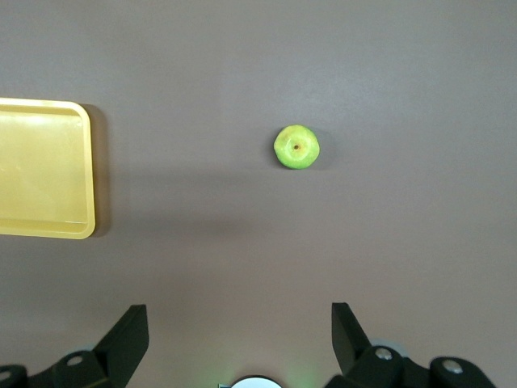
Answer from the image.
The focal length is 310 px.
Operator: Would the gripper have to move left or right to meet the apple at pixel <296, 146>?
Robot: Right for the apple at pixel <296, 146>.
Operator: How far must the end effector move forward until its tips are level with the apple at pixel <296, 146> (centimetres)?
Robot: 37.6 centimetres along the approach axis.
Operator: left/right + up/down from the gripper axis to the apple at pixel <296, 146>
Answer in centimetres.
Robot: You'd move 7.6 centimetres to the right and 9.9 centimetres up.
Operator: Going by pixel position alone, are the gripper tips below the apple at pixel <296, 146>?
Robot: Yes.
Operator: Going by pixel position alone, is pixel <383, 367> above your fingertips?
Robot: No.
